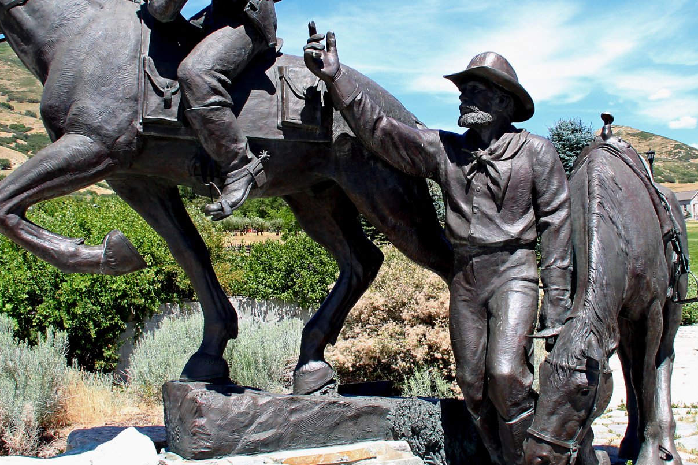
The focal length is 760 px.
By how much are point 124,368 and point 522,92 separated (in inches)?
284

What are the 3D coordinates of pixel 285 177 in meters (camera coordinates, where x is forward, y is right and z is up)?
(3.97, -0.33, 0.29)

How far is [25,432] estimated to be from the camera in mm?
6302

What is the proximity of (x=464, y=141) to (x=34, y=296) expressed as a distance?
6592 mm

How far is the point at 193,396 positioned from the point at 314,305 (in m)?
7.03

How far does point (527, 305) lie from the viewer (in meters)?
3.55

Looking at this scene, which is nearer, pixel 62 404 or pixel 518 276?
pixel 518 276

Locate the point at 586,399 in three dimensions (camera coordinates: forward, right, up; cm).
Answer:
(328, 101, -71)

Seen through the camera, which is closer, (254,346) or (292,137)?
(292,137)

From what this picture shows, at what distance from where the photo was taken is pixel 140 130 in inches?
145

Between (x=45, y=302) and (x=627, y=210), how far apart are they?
6.97m

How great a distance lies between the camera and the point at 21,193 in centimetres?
355

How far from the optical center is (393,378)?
26.4ft

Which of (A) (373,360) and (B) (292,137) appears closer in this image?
(B) (292,137)

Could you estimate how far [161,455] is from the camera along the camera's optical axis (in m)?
3.95

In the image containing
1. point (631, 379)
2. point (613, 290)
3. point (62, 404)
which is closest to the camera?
point (613, 290)

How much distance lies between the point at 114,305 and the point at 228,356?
2.67 m

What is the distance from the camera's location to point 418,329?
782 centimetres

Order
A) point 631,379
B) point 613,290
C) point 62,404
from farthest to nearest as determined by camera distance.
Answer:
point 62,404 > point 631,379 > point 613,290

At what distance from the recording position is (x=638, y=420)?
4.25m

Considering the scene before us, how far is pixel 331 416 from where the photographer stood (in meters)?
4.01

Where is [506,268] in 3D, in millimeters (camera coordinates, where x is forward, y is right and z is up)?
(3600, 748, -170)

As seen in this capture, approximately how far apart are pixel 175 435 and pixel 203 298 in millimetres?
766
